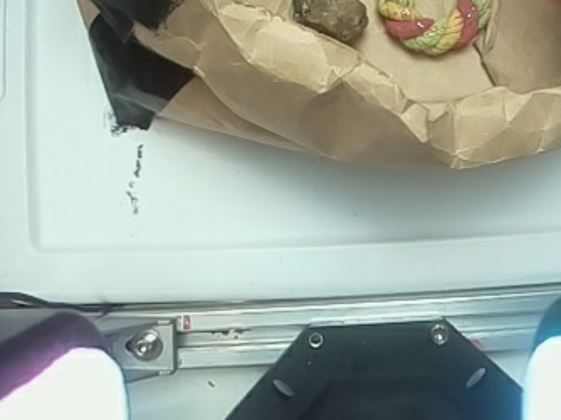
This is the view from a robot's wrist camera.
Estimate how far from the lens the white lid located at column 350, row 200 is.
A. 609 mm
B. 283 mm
B.
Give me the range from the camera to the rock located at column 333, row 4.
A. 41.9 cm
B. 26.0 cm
B.
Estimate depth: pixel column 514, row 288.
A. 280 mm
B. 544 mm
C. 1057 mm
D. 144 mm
A.
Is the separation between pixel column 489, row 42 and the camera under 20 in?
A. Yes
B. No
A.
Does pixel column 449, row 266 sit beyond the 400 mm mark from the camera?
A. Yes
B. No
B.
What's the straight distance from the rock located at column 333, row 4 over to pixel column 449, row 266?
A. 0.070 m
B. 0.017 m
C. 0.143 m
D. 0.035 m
C.
